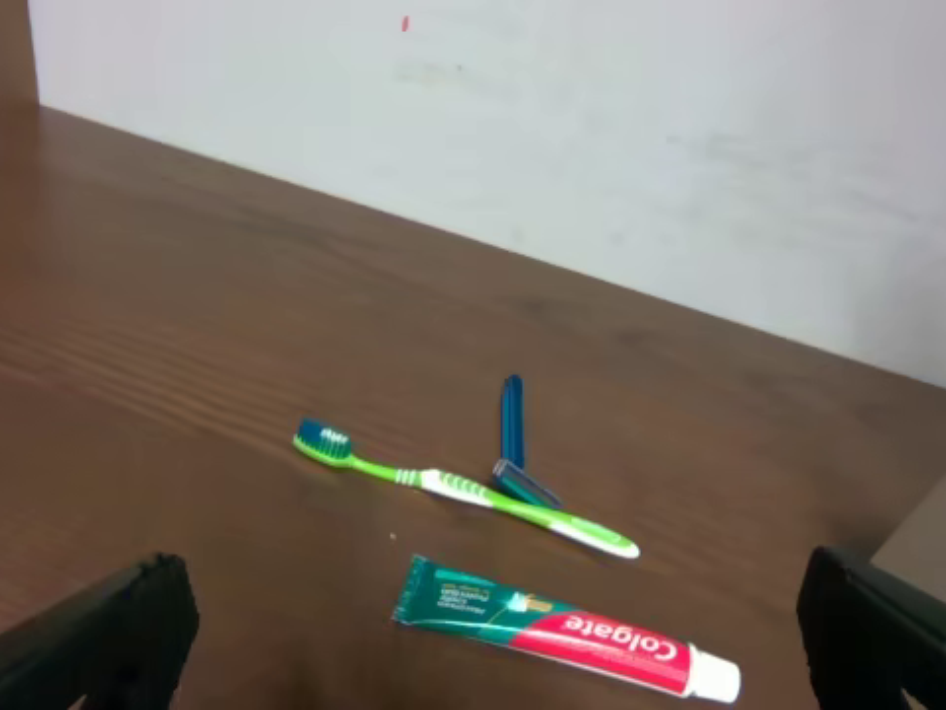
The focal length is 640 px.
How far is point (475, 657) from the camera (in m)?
0.261
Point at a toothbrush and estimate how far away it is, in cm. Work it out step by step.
Pixel: (322, 442)
Endpoints: (298, 434), (635, 557)
Size in pixels = sqrt((635 - 298)^2 + (557 - 434)^2) = 359 px
Actual size: about 18.3 cm
Distance from the camera = focal length * actual size / size in pixels = 640 * 18.3 / 359 = 32.6 cm
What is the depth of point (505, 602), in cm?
26.7
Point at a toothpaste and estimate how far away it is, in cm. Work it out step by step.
Pixel: (452, 602)
Endpoints: (563, 660), (580, 610)
Size in pixels = sqrt((580 - 563)^2 + (660 - 610)^2) = 53 px
Actual size: about 2.1 cm
Distance from the camera = focal length * actual size / size in pixels = 640 * 2.1 / 53 = 25.4 cm
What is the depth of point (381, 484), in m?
0.328
